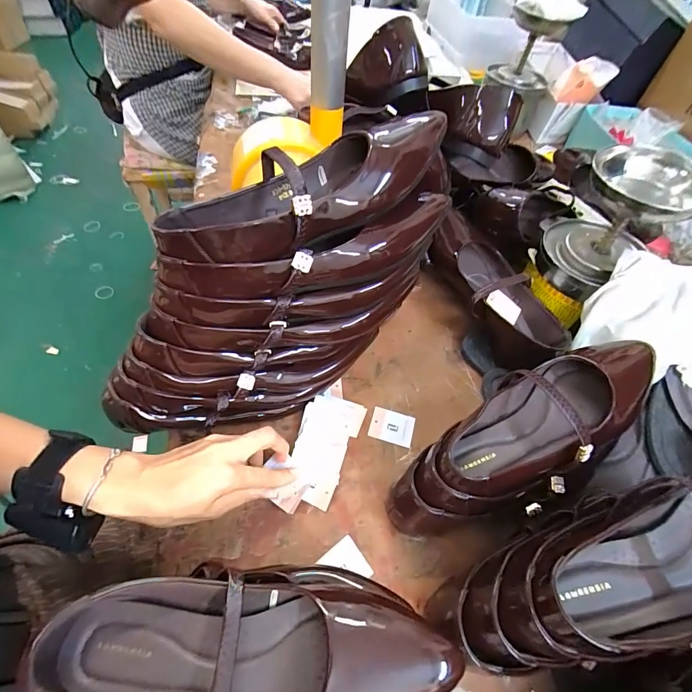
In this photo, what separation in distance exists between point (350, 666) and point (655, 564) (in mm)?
229

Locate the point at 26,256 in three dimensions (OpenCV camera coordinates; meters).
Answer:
(-1.338, -0.375, 1.521)

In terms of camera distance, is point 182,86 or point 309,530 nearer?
point 309,530

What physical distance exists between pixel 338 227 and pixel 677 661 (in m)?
0.407

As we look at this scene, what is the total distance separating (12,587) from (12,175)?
200.2 cm

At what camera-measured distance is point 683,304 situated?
0.402 metres

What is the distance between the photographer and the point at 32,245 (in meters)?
1.526

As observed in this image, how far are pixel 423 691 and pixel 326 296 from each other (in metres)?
0.285

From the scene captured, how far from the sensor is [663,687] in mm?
252

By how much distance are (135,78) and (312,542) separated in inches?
44.16

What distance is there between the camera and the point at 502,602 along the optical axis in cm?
26.2

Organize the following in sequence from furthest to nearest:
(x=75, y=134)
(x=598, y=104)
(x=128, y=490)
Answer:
(x=75, y=134)
(x=598, y=104)
(x=128, y=490)

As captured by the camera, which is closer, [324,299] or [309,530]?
[324,299]

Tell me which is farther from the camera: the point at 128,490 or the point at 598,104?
the point at 598,104

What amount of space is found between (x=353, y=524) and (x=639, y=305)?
40.0 centimetres

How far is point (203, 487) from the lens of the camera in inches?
11.74

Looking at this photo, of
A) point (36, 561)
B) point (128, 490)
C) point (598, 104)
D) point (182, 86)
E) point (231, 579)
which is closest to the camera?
point (231, 579)

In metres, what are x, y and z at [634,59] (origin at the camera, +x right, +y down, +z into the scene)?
(0.604, -0.599, 0.759)

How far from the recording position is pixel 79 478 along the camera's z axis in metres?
0.290

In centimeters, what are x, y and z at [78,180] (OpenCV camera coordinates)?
(-137.4, -85.1, 186.9)

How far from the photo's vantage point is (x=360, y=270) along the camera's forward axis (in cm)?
32.1

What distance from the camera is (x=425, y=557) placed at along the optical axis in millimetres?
354

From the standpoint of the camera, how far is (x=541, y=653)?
0.820ft
